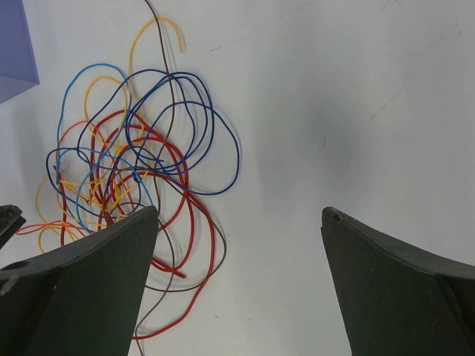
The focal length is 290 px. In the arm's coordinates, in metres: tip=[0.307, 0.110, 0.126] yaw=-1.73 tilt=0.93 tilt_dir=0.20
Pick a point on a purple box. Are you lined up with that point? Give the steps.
Purple box: at (18, 74)
Spot straight below the gripper: (294, 194)
Error right in the image ~ -0.330 m
Error up in the image ~ 0.138 m
Image right, in the arm's axes = (cos(yaw), sin(yaw)) = (cos(-1.73), sin(-1.73)) = (-0.159, -0.987)
Image up, in the arm's axes = (-sin(yaw), cos(yaw)) = (0.987, -0.159)
Move = error right * image right + error up * image up = -0.330 * (-0.159, -0.987) + 0.138 * (0.987, -0.159) = (0.189, 0.304) m
Target = tip + move = (0.307, 0.110) + (0.189, 0.304) = (0.496, 0.414) m
Distance to move = sqrt(0.189**2 + 0.304**2) = 0.358 m
Lined up (within 0.02 m)? 0.358 >= 0.02, so no
